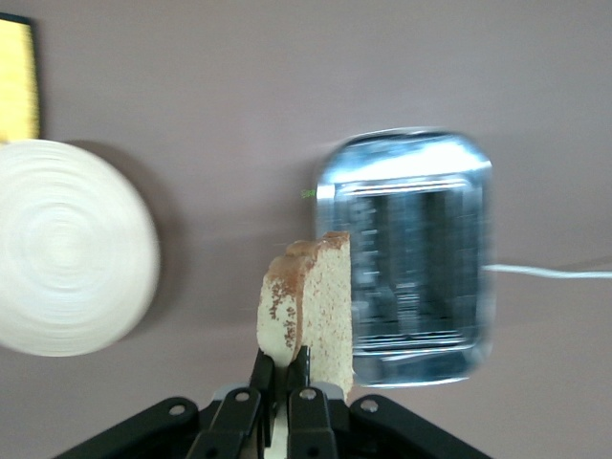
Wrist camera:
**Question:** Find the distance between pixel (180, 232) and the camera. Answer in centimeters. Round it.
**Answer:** Somewhere near 53cm.

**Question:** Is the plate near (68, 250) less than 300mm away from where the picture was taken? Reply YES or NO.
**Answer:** NO

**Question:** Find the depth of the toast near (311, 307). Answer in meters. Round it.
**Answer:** The camera is 0.17m from the toast near (311, 307).

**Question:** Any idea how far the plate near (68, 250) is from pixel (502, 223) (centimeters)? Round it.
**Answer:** The distance is about 61cm.

